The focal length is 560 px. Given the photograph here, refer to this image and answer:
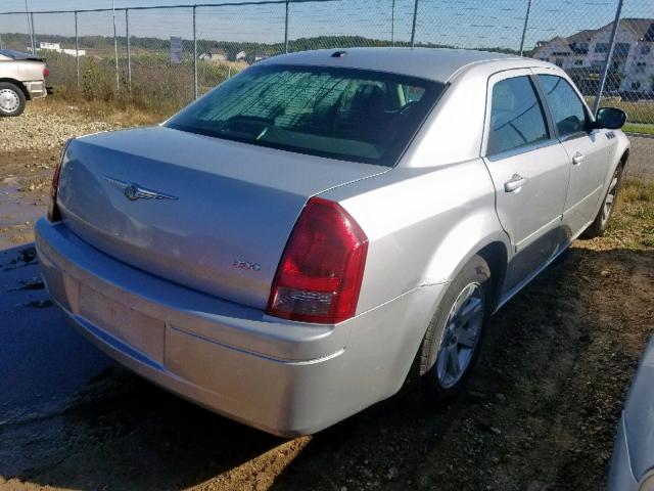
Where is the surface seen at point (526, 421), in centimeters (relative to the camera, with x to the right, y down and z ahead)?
(97, 86, 275)

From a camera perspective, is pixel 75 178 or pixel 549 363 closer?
pixel 75 178

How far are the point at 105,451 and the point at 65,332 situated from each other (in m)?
1.15

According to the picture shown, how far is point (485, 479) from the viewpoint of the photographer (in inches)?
92.6

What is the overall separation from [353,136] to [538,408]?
5.44 ft

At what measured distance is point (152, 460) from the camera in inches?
91.8

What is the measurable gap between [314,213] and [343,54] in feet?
5.22

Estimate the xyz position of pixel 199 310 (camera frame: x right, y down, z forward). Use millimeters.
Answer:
(-435, 222, 1925)

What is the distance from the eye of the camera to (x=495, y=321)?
12.3 feet

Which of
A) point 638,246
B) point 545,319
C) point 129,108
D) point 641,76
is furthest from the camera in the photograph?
point 129,108

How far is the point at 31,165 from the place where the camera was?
7.52 meters

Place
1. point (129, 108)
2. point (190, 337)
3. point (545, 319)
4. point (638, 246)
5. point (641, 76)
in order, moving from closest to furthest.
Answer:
point (190, 337)
point (545, 319)
point (638, 246)
point (641, 76)
point (129, 108)

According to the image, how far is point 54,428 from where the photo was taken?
2.49 m

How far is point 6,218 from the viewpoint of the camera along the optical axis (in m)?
5.29

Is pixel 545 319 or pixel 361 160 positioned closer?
pixel 361 160

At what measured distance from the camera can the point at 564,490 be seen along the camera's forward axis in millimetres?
2314

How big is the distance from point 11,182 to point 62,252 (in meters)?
5.00

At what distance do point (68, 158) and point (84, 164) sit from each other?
7.1 inches

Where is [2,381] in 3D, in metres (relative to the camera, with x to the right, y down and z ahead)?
(-1.61, 0.67, 2.79)

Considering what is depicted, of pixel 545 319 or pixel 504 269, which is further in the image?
pixel 545 319

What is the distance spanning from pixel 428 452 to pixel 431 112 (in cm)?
151

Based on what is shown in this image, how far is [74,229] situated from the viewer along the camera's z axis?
8.19 feet

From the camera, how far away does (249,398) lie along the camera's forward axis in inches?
75.5
